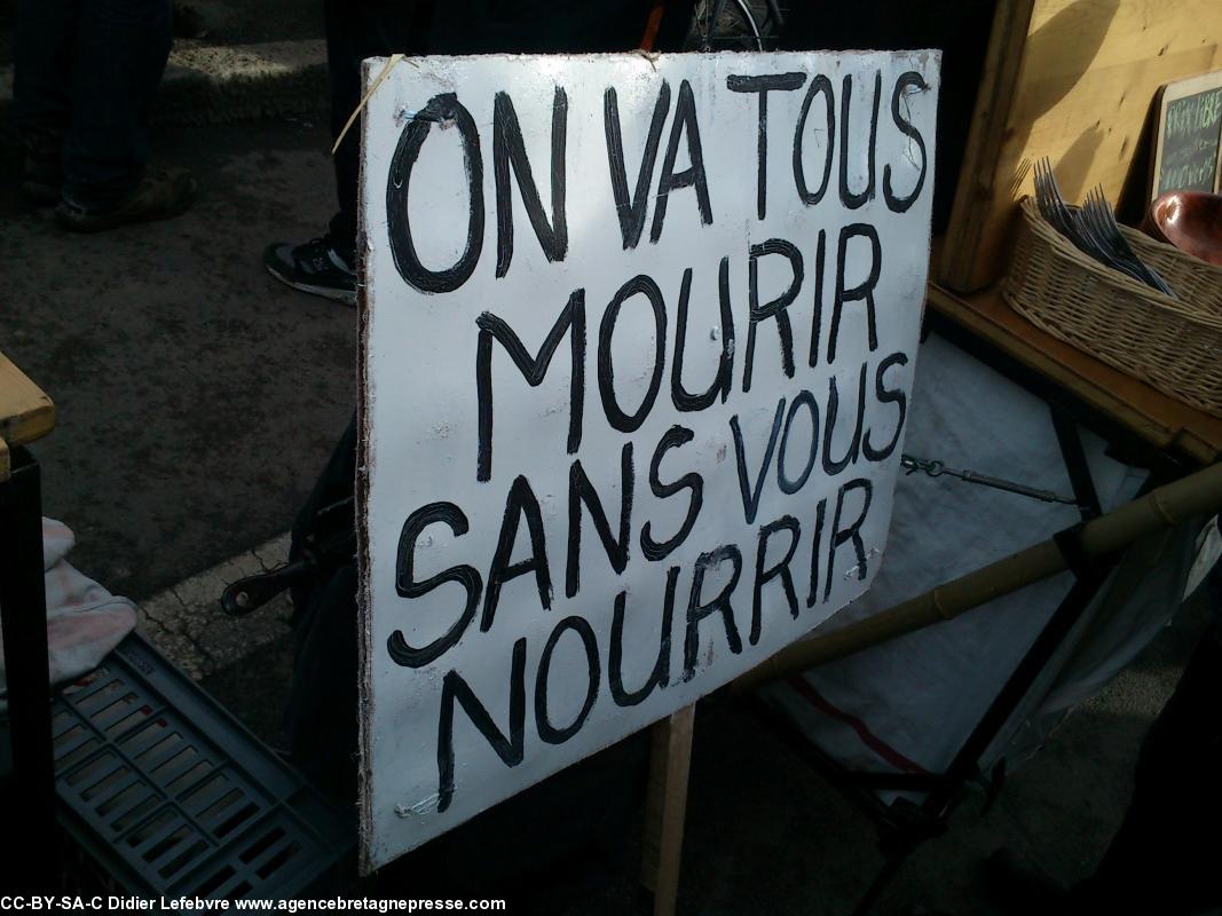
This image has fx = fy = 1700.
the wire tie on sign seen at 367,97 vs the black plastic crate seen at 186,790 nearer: The wire tie on sign.
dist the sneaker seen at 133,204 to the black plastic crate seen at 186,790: 1.8 meters.
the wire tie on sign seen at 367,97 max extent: 0.1 meters.
